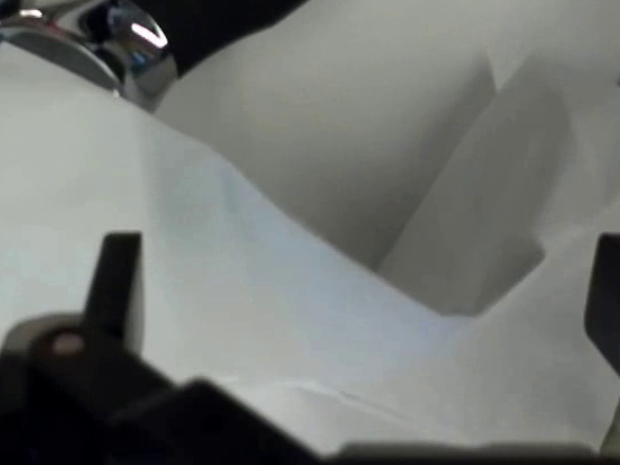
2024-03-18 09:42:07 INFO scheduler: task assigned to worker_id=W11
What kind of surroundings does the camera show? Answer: It is a close-up view mostly filled by pale, folded material, so the wider setting can't be made out.
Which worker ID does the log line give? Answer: W11
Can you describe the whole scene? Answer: Folded and creased white material, like paper or cloth, fills most of the view. Dark gripper parts show along the bottom and at both sides. A shiny, curved metal object sits at the upper left beside a dark area.
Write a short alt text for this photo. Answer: Black gripper fingers in front of creased white material, with a shiny metal object in the corner.
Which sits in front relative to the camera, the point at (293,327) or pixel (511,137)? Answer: point at (293,327)
